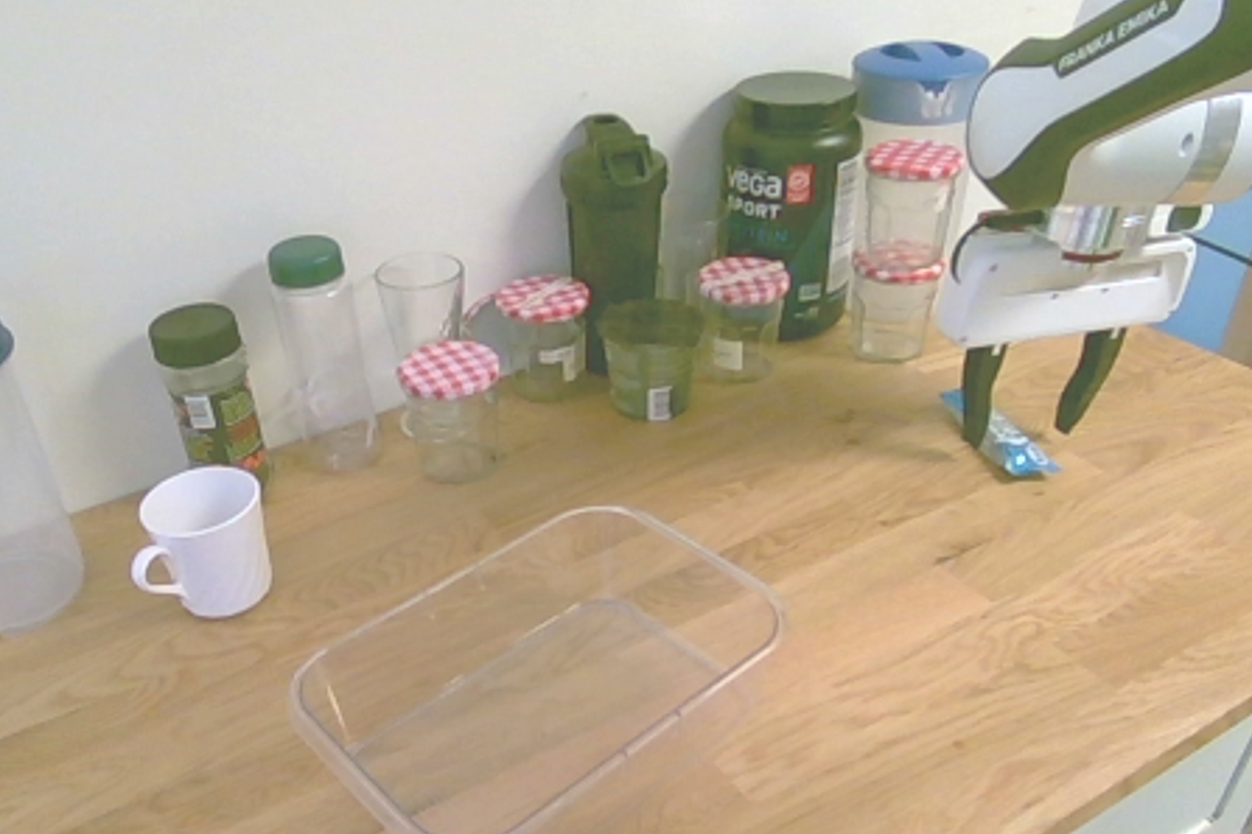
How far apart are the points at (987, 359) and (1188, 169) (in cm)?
21.1
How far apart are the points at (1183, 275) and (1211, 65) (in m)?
0.357
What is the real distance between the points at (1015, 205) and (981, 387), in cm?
20.3
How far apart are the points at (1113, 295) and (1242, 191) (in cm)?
16.2
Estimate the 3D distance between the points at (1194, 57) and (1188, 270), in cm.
35.3
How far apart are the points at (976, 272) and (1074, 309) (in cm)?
9.9
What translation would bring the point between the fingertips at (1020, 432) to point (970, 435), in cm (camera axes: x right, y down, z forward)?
-4.7, 0.3, -1.3
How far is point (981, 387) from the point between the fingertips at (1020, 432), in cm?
8.0
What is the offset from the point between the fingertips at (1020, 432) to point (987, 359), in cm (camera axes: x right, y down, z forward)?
-5.5, -5.0, -6.6
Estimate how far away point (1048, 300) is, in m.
0.806
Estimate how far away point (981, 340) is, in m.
0.811
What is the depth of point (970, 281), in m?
0.781
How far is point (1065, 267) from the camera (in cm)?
79.4
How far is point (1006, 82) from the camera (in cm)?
64.6
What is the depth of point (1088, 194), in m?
0.657
